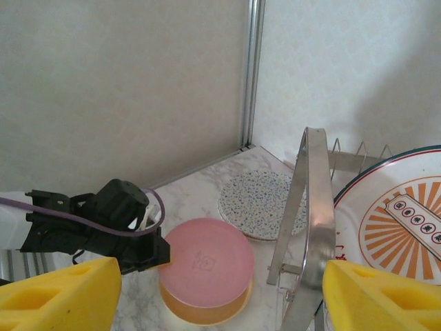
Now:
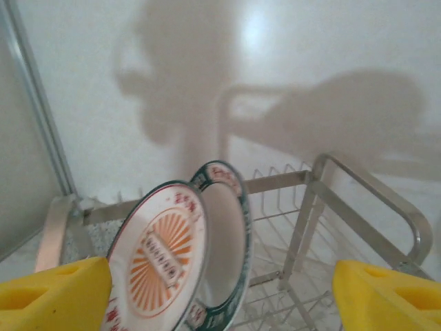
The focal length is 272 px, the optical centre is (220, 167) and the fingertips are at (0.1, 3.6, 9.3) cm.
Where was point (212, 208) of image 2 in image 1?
out of view
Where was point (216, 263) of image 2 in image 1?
out of view
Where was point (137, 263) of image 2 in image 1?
[379, 221]
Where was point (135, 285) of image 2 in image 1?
[376, 241]
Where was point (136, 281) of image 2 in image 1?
[378, 238]
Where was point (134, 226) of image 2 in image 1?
[375, 182]
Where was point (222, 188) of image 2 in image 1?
out of view
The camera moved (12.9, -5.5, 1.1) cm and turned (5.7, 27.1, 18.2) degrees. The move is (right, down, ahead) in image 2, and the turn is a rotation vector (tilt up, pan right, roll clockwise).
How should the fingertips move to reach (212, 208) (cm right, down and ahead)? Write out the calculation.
In image 1: out of view, so can't triangulate
Depth by eye ≈ 31.3 cm
Right of the camera = (x - centre x) * depth / focal length = (212 - 220) * 31.3 / 272 = -0.9 cm
Down from the camera = (y - centre y) * depth / focal length = (208 - 167) * 31.3 / 272 = 4.7 cm
From the fingertips = (right, down, depth) - fingertips = (-0.9, 4.7, 31.3) - (0.1, 3.6, 9.3) = (-1.0, 1.1, 22.0) cm
If I closed now, would that point be between the fingertips? no
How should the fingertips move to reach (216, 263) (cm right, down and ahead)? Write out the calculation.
In image 1: out of view, so can't triangulate
Depth by eye ≈ 27.6 cm
Right of the camera = (x - centre x) * depth / focal length = (216 - 220) * 27.6 / 272 = -0.4 cm
Down from the camera = (y - centre y) * depth / focal length = (263 - 167) * 27.6 / 272 = 9.7 cm
From the fingertips = (right, down, depth) - fingertips = (-0.4, 9.7, 27.6) - (0.1, 3.6, 9.3) = (-0.5, 6.1, 18.3) cm
If I closed now, would that point be between the fingertips? no
